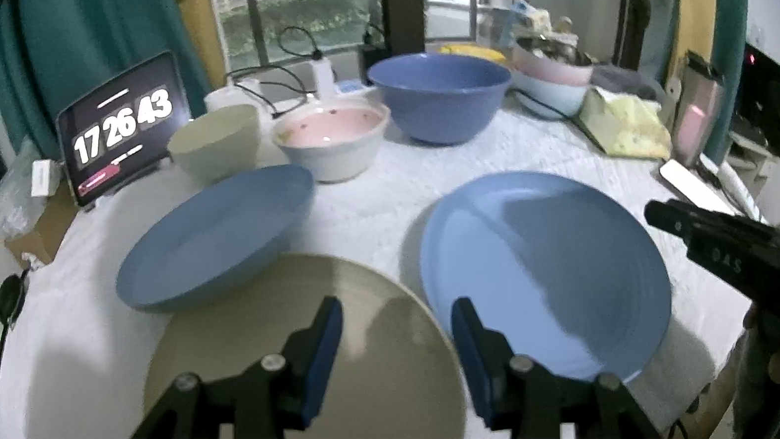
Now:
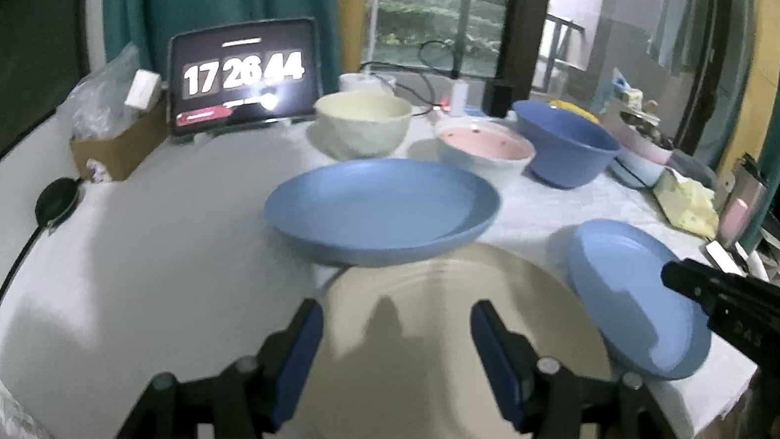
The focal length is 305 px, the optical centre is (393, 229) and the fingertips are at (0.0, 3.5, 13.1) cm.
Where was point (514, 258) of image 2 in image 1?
[337, 263]
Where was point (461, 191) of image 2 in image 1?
[283, 193]
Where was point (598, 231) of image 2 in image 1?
[480, 191]
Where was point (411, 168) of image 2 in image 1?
[239, 184]
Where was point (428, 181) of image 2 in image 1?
[253, 192]
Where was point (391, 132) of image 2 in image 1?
[231, 148]
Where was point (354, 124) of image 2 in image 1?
[193, 155]
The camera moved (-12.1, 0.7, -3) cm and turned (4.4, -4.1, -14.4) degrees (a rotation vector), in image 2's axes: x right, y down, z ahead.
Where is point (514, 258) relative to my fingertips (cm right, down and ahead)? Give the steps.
Same point in image 1: (337, 263)
Lens distortion: small
Without the rotation = (337, 263) rotated by (-4.4, 4.1, 14.4) degrees = (349, 274)
Parallax in x = 349 - 514 = -165 px
Pixels from centre = 349 - 393 = -44 px
Depth = (focal length × move right - pixels from centre × move ahead) / parallax = (305 × (-12.1) - (-44) × (-3)) / (-165) = (-3690.5 - 132) / (-165) = -3822.5 / (-165) = 23.2 cm
Right of the camera ≈ 9.7 cm
Down from the camera ≈ 2.3 cm
Offset = (right, down, depth) - fingertips = (9.7, 2.3, 23.2) - (0.0, 3.5, 13.1) = (9.7, -1.2, 10.1) cm
Would the fingertips close on that exact spot? no
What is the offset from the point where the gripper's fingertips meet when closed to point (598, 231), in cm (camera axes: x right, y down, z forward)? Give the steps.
Same point in image 1: (480, 191)
Lens distortion: too large to triangulate
Estimated depth ≈ 27.0 cm
Right of the camera ≈ 21.6 cm
Down from the camera ≈ 0.1 cm
Offset = (right, down, depth) - fingertips = (21.6, 0.1, 27.0) - (0.0, 3.5, 13.1) = (21.6, -3.4, 13.9) cm
Would the fingertips close on that exact spot? no
